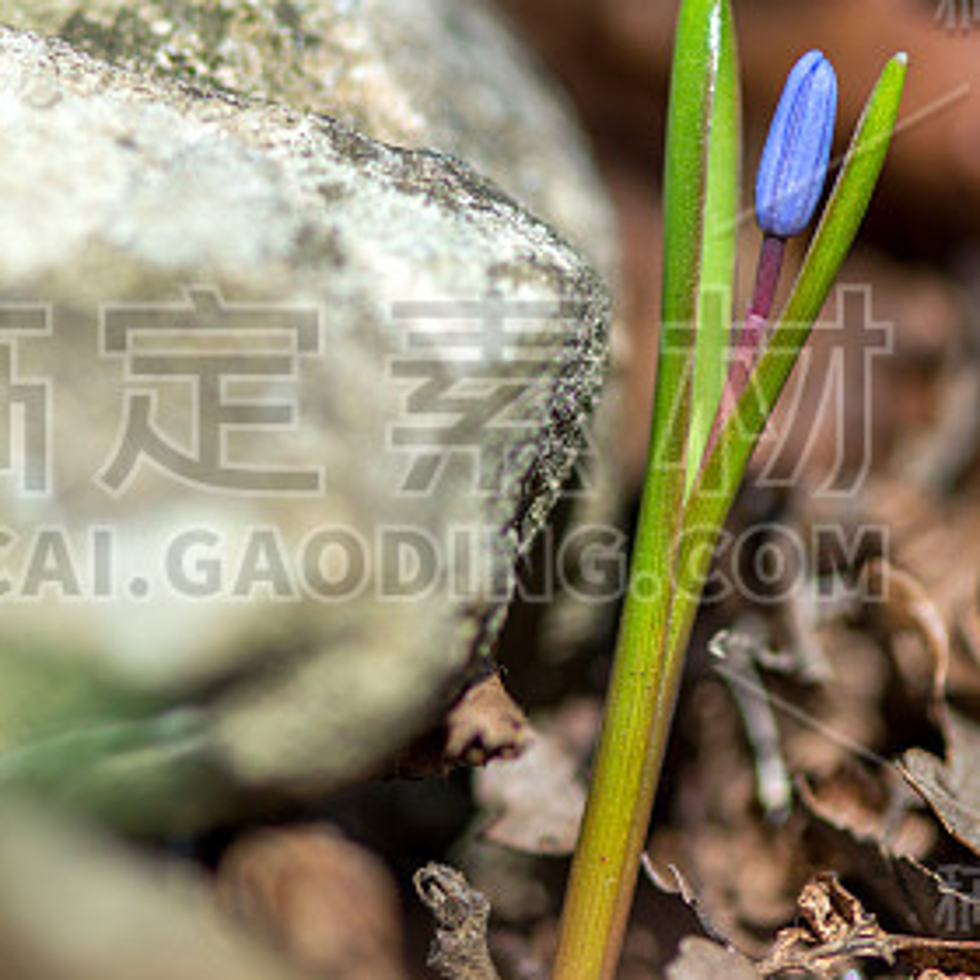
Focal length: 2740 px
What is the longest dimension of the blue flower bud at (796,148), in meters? 0.012
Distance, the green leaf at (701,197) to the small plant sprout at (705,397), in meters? 0.013
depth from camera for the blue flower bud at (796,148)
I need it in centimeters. 17.8
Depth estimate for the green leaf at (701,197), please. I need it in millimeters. 177
